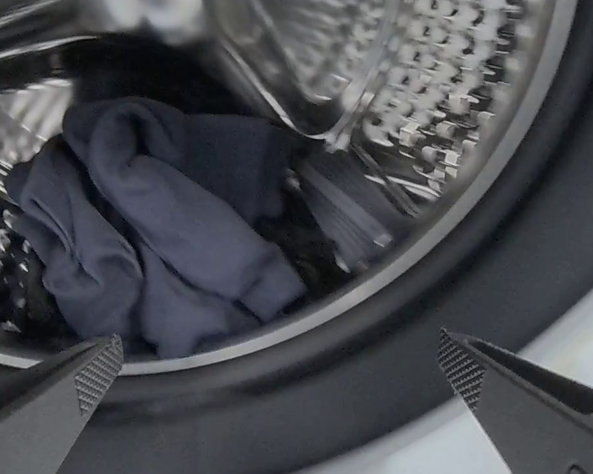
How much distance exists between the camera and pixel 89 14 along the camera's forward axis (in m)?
0.19

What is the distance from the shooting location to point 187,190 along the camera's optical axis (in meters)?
0.17

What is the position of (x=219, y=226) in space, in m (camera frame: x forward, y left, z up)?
(0.184, 0.042, 0.005)

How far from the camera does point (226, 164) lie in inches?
7.89

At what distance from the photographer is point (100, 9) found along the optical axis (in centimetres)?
19.0

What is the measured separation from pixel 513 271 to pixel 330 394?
10.1 cm

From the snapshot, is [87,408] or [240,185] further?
[240,185]

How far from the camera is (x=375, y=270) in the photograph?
0.19 m

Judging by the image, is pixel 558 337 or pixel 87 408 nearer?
pixel 87 408

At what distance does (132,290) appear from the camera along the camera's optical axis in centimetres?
17.1

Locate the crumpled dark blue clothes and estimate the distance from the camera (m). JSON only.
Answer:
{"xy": [170, 230], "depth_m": 0.169}

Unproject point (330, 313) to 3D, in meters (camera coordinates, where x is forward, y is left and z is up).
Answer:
(0.188, -0.018, -0.042)

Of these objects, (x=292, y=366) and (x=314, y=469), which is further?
(x=292, y=366)

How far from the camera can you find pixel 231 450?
148 millimetres

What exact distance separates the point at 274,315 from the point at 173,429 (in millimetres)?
83

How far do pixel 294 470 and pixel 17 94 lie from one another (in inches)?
13.30

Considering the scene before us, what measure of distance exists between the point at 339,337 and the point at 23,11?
1.014 feet

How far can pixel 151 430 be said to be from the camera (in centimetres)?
14.7
